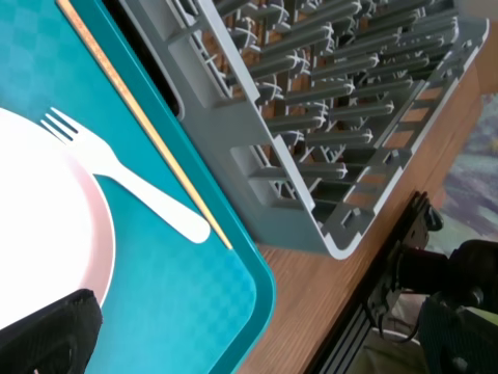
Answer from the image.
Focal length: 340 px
Work out how far left or right the fork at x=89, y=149 is from the claw.
=> 120 mm to the left.
find the forward offset of the fork from the fingertips along the approach axis
=> Roughly 153 mm.
In this image, how far are the gripper's fingertips from the white plate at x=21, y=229?
=> Roughly 195 mm.
